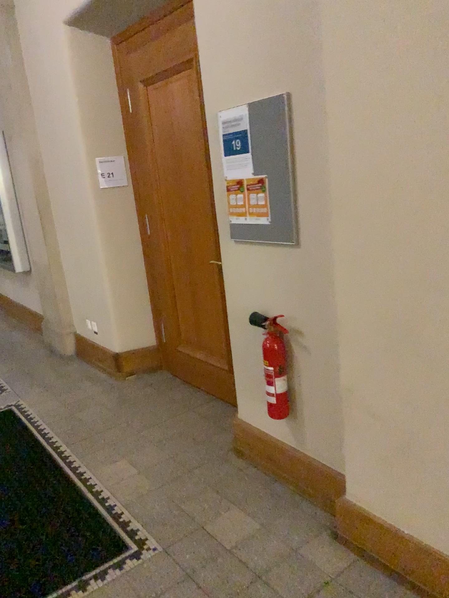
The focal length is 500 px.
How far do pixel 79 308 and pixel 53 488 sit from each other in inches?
84.5

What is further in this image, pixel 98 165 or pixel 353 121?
pixel 98 165

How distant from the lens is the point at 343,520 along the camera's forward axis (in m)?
2.03

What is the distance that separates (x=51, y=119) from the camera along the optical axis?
4.03 m

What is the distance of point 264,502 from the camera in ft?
7.70

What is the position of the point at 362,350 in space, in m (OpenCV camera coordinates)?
(0.51, 0.21, 1.80)

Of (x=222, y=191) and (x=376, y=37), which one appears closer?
(x=376, y=37)

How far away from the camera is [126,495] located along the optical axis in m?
2.50

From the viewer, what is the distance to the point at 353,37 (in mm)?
1525

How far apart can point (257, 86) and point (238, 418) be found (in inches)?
65.9

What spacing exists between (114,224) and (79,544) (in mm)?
2317

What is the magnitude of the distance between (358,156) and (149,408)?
2.42m

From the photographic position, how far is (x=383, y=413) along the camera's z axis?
177cm

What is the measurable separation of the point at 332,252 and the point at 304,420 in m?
0.90

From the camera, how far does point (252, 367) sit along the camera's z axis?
2527mm

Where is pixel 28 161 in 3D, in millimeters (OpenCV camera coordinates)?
(-1838, -1236, 4664)

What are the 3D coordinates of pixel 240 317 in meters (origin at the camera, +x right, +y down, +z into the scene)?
(0.09, 0.13, 2.53)

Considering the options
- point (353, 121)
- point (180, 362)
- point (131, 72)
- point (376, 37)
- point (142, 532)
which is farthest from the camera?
point (180, 362)

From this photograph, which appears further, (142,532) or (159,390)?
(159,390)

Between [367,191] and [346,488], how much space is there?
4.11 ft

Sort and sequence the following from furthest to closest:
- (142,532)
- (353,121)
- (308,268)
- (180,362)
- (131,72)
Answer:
(180,362) > (131,72) > (142,532) > (308,268) > (353,121)

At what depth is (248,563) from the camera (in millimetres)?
2002

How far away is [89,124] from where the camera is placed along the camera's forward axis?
3584 mm
